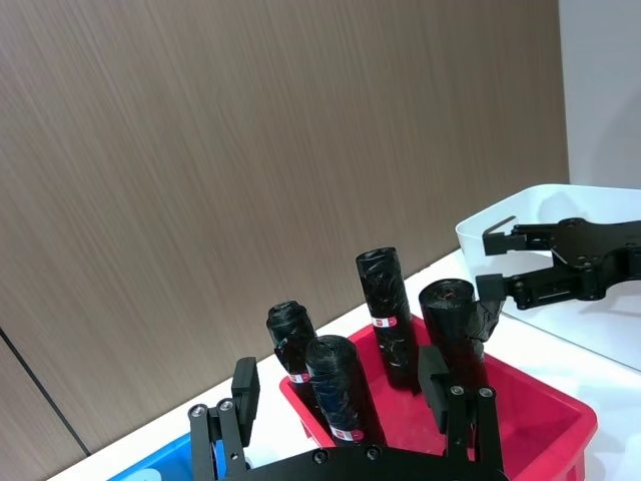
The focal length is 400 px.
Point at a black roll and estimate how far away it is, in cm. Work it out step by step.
Position in the image: (339, 383)
Edges: (318, 401), (366, 385)
Span in the image = √((366 − 318)² + (401 − 385)²) = 51 px
Real span ≈ 4.0 cm
Distance from the camera = focal length × real span / span in the image = 400 × 4.0 / 51 = 31.4 cm
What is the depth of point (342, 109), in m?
0.585
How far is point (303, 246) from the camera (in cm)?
59.9
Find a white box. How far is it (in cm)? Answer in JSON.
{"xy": [604, 326], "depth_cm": 40.5}
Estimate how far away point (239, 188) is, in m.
0.538
